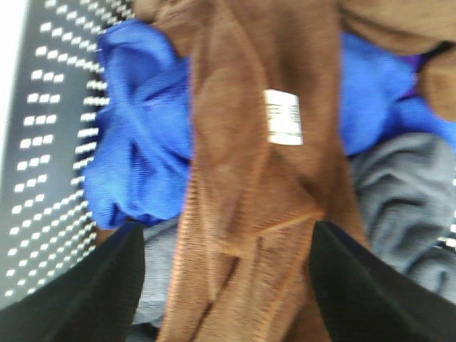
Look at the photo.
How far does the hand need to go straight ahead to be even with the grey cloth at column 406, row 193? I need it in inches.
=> Approximately 3.9in.
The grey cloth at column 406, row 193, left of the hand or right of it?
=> I'd say right.
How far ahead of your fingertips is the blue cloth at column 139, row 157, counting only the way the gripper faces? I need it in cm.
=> Approximately 10.1cm.
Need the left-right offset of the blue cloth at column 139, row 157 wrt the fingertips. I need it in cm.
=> That's 5.2cm left.
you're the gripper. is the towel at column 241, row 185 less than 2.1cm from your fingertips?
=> no
